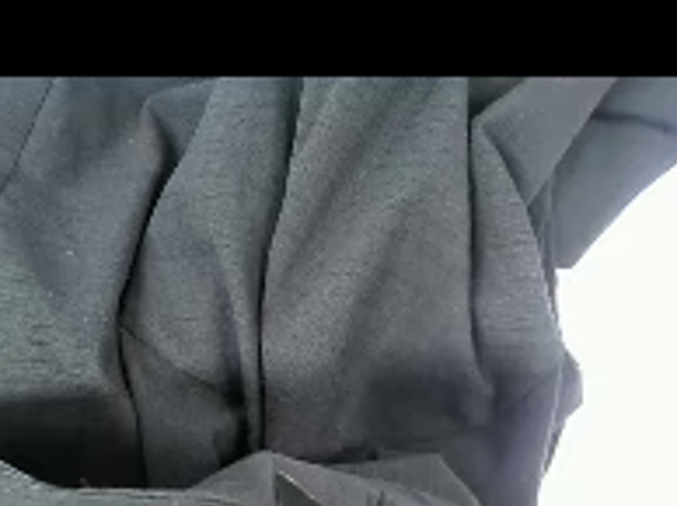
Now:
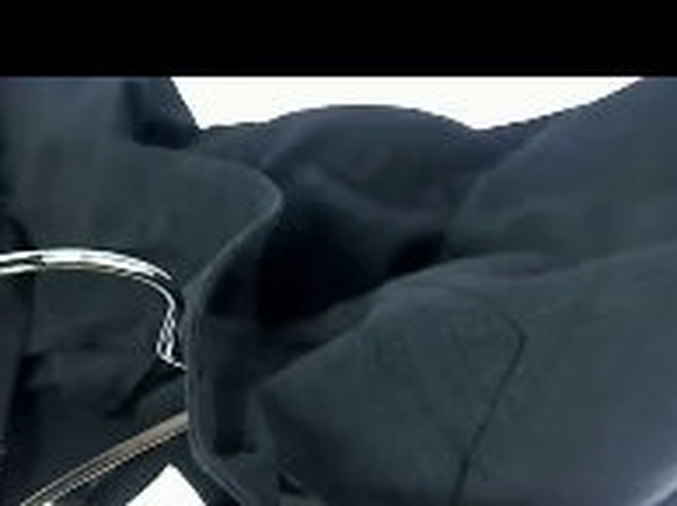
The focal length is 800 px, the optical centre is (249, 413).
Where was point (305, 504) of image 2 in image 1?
on the gripper
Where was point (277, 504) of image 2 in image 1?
on the gripper
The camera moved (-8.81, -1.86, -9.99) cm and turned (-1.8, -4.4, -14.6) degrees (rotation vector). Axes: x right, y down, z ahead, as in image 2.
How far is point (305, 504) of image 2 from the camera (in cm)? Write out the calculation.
Match in image 1: it moves with the camera, so can't triangulate
Depth: about 14.6 cm
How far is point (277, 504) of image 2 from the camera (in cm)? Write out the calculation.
Match in image 1: it moves with the camera, so can't triangulate
Depth: about 14.8 cm
